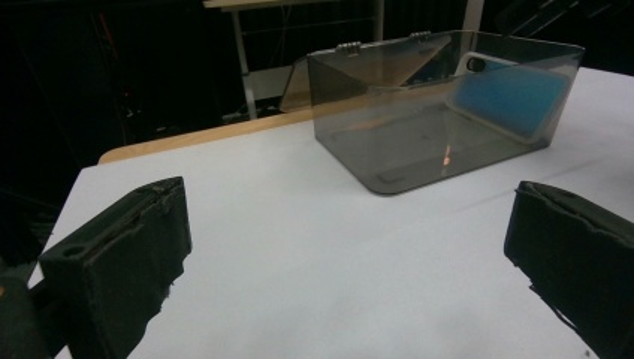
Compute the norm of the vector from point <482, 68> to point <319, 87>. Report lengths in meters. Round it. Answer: 0.22 m
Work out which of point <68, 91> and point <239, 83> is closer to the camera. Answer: point <68, 91>
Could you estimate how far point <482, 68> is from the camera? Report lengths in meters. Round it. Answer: 0.41 m
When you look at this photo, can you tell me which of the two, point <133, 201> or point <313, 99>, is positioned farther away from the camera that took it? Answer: point <313, 99>
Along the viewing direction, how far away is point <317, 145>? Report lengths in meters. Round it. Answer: 0.39 m
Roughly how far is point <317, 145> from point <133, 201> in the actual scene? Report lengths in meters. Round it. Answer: 0.32 m
